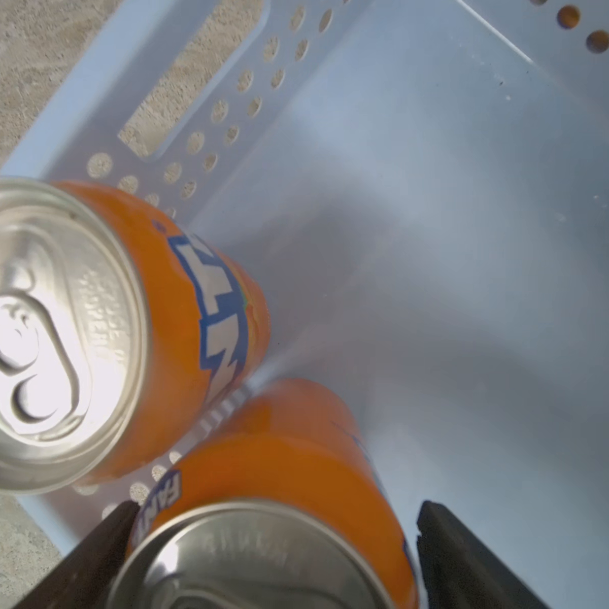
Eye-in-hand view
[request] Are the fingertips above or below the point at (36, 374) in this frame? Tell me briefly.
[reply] In the frame, the fingertips are below the point at (36, 374).
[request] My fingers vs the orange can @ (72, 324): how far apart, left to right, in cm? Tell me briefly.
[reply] The off-center distance of the orange can @ (72, 324) from the gripper centerline is 3.9 cm left.
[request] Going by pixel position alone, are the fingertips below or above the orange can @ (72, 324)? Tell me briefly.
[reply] In the picture, the fingertips are below the orange can @ (72, 324).
